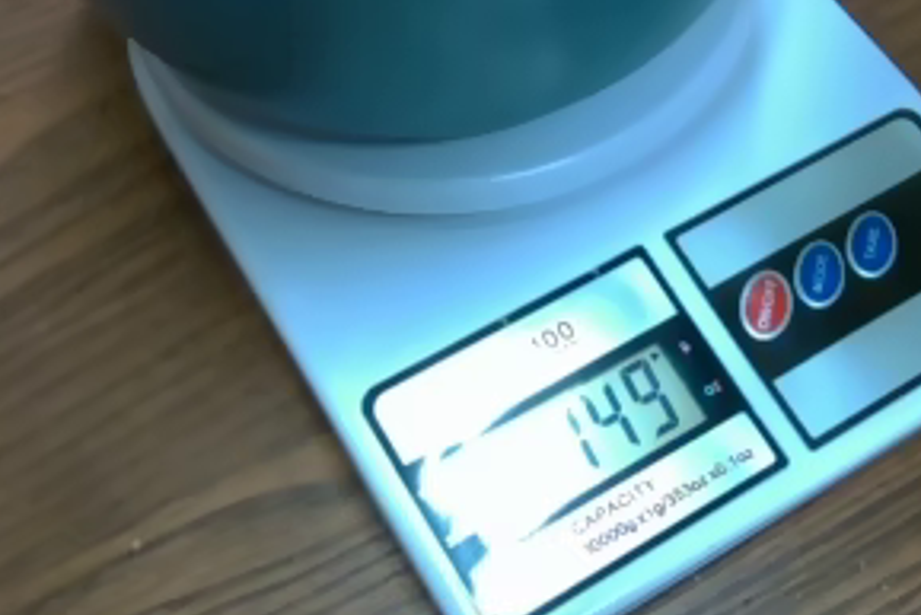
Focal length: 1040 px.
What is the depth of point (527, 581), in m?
0.197
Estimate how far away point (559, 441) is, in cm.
20.6
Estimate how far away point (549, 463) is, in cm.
20.4
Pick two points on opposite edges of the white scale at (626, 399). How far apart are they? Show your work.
True size ≈ 15.0 cm
Edges: (304, 377), (872, 40)
Apparent size = √((872 − 304)² + (377 − 40)²) = 660 px
